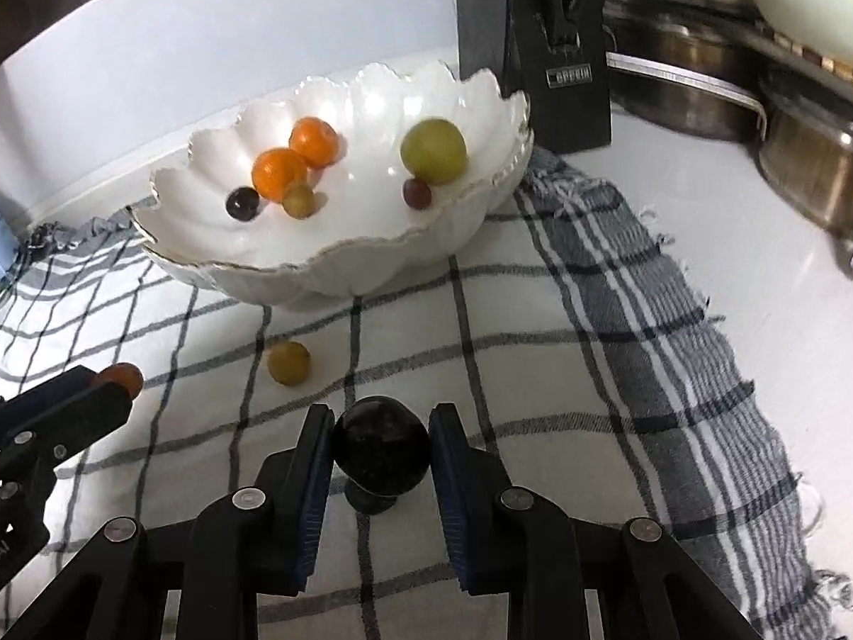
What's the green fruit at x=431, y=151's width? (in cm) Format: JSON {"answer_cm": 4.8}
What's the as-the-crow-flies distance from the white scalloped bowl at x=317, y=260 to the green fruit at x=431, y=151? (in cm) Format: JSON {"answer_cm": 14.7}
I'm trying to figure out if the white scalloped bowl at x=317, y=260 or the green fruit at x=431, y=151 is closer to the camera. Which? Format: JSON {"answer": "white scalloped bowl"}
